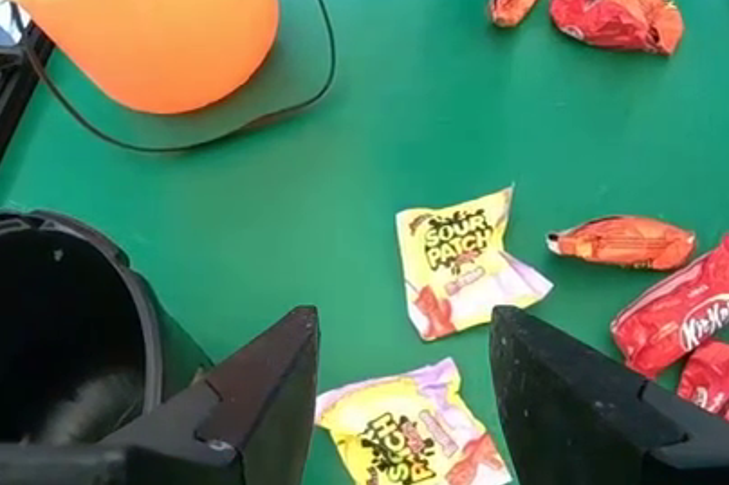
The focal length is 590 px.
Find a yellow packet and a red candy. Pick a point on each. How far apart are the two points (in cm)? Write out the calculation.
Yellow packet: pixel (414, 442), depth ≈ 27.0 cm
Red candy: pixel (686, 307), depth ≈ 27.2 cm
Gap across the image ≈ 14.3 cm
Depth gap = 27.2 - 27.0 = 0.2 cm
Distance = sqrt(gap across the image^2 + depth gap^2) = sqrt(14.3^2 + 0.2^2) = 14.3 cm
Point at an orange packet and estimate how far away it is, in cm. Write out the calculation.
Location: (630, 242)
Edge pixels: (549, 233), (693, 247)
Size in pixels = sqrt((693 - 549)^2 + (247 - 233)^2) = 145 px
Physical size ≈ 7.1 cm
Distance from the camera = focal length * physical size / size in pixels = 590 * 7.1 / 145 = 28.9 cm
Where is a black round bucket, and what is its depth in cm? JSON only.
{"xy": [0, 338], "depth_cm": 28.6}
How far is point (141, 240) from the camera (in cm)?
38.7
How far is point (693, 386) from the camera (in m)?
0.262
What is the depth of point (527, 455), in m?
0.094
